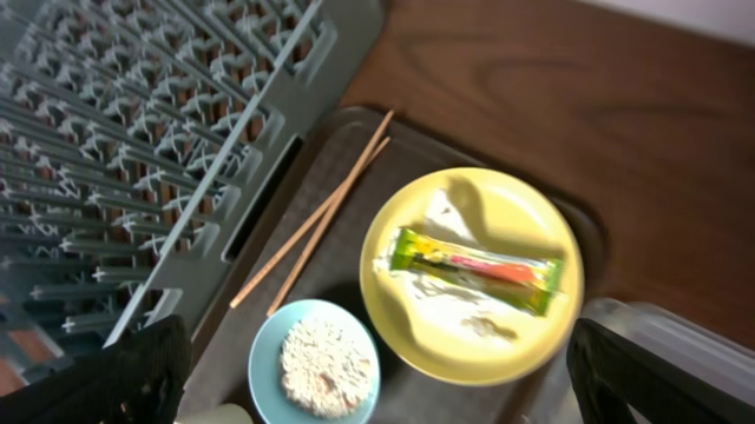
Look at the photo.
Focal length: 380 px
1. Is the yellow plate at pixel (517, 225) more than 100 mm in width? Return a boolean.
true
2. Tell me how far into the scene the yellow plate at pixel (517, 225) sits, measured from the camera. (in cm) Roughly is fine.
34 cm
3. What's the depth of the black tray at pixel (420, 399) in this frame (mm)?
339 mm
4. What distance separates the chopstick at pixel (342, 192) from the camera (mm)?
375 mm
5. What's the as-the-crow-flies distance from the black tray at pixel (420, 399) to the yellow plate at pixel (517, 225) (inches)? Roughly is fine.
7 in
